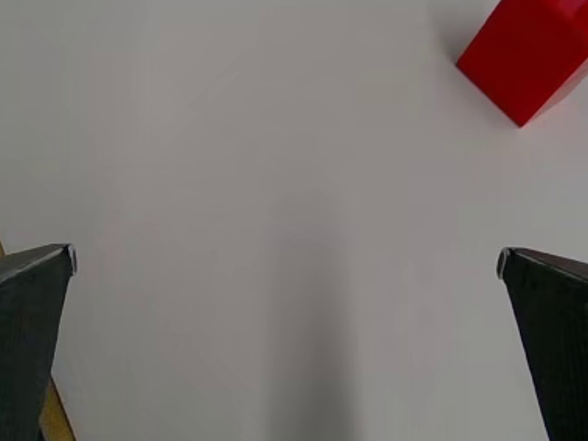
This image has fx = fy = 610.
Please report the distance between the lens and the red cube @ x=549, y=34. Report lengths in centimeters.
It's about 17.6 centimeters away.
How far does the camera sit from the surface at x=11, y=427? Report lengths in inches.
I'd estimate 2.8 inches.
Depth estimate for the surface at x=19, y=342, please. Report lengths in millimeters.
The surface at x=19, y=342 sits about 76 millimeters away.
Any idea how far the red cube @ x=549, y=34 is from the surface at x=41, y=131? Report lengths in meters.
0.143 meters
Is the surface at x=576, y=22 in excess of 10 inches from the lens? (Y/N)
N
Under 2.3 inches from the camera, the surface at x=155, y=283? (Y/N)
N
